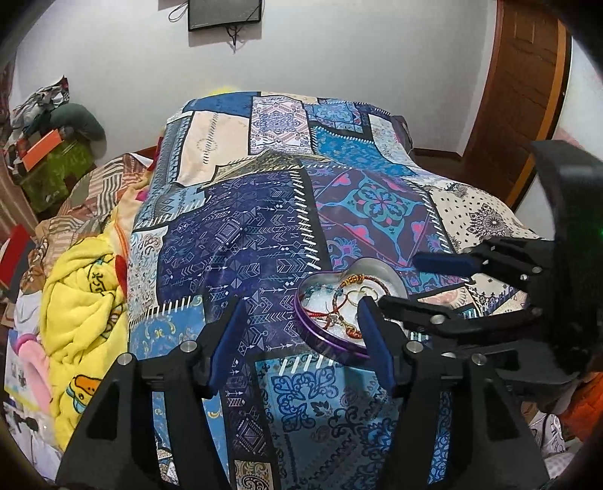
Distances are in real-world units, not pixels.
The Euclidean distance from the spot at pixel (468, 120) to the spot at pixel (206, 201) measures 235.9 centimeters.
Measured from the camera, the farther of the spot at pixel (270, 319) and the spot at pixel (206, 201) is the spot at pixel (206, 201).
Of the spot at pixel (355, 77) and the spot at pixel (381, 200), the camera is closer to the spot at pixel (381, 200).
Of the spot at pixel (184, 192) and the spot at pixel (468, 120), the camera is farther from the spot at pixel (468, 120).
Measured point to point, the spot at pixel (355, 77) and the spot at pixel (270, 319) are 157.1 centimeters apart.
